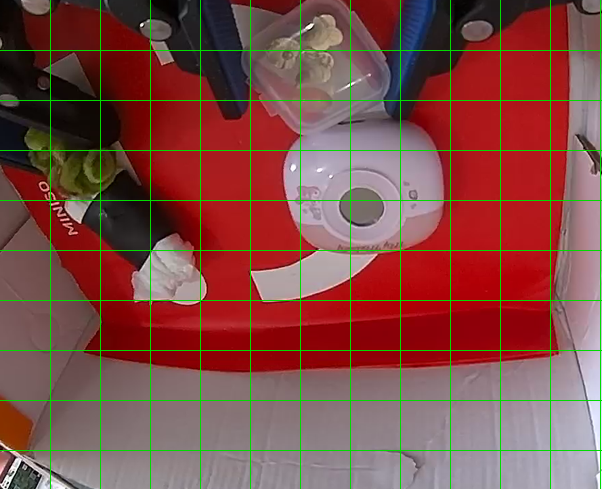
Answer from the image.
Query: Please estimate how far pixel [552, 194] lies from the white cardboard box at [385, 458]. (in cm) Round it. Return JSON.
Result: {"answer_cm": 12}
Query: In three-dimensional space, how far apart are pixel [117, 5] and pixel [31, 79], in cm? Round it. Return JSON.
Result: {"answer_cm": 6}
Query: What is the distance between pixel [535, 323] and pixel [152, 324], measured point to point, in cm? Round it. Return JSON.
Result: {"answer_cm": 20}
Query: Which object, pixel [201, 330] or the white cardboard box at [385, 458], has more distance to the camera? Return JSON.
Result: {"answer": "pixel [201, 330]"}
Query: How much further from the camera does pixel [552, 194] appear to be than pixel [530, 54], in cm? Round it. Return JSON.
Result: {"answer_cm": 3}
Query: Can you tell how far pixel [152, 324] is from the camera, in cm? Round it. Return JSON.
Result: {"answer_cm": 23}
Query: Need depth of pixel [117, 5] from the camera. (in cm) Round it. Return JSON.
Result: {"answer_cm": 7}
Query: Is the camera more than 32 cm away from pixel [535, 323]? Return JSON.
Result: {"answer": false}
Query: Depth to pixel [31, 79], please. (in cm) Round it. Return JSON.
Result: {"answer_cm": 10}
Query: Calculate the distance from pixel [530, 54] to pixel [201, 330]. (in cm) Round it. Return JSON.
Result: {"answer_cm": 20}
